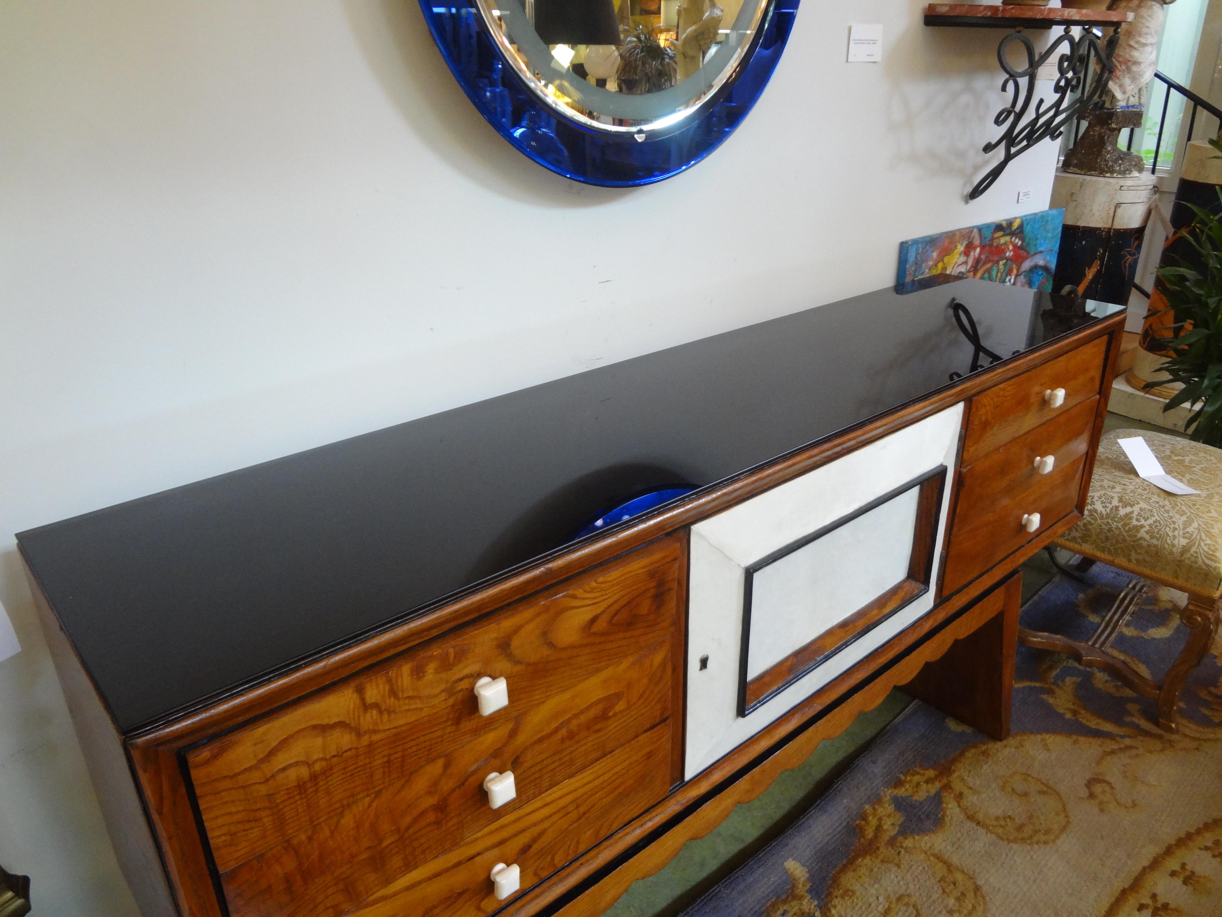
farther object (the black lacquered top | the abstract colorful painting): abstract colorful painting
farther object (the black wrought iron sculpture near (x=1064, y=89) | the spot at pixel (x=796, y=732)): black wrought iron sculpture near (x=1064, y=89)
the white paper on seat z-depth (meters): 2.3
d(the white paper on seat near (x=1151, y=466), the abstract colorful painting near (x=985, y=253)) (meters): 0.6
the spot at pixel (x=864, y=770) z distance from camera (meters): 2.1
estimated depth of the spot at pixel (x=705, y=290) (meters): 1.8
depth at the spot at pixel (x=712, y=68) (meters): 1.6
